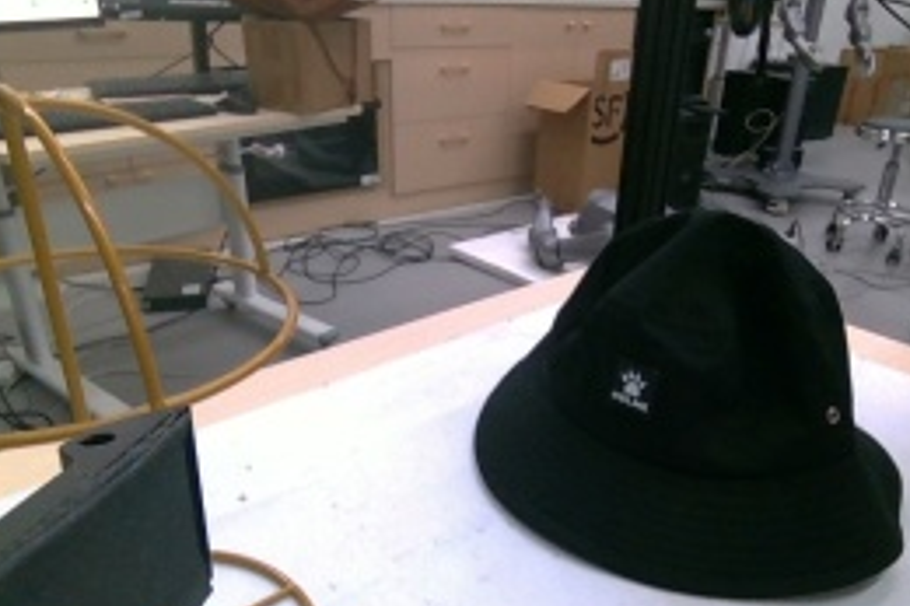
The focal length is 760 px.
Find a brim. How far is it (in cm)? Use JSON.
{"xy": [792, 534], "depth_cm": 42.1}
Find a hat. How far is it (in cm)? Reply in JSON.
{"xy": [673, 446], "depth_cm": 44.0}
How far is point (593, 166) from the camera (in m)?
3.031
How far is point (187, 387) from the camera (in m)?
1.889
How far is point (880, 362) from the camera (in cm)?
68.5
